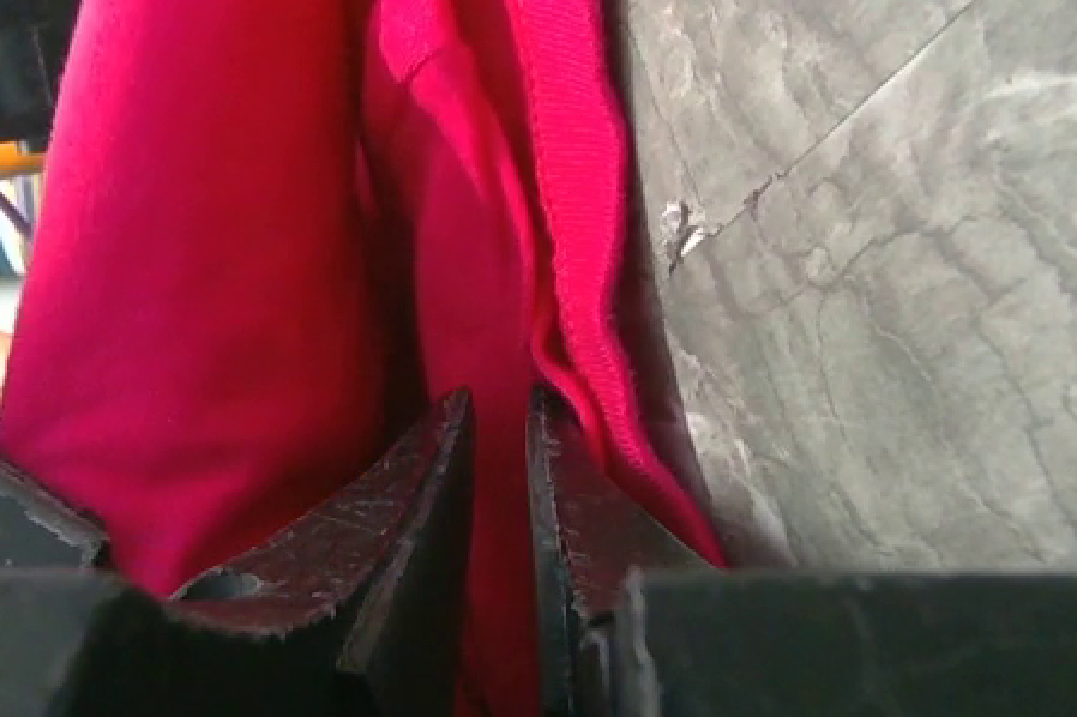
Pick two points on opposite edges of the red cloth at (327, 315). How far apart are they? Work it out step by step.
True size ≈ 7.7 cm
Edges: (10, 370), (620, 265)
Size in the image = sqrt((620 - 10)^2 + (370 - 265)^2) = 619 px
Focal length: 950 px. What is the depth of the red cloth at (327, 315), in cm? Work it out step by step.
Distance from the camera = focal length * true size / size in the image = 950 * 7.7 / 619 = 11.8 cm
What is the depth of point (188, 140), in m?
0.125
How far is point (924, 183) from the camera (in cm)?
6.9
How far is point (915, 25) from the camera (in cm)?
6.7
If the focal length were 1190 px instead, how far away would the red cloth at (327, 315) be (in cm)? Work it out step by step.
Distance from the camera = focal length * true size / size in the image = 1190 * 7.7 / 619 = 14.8 cm
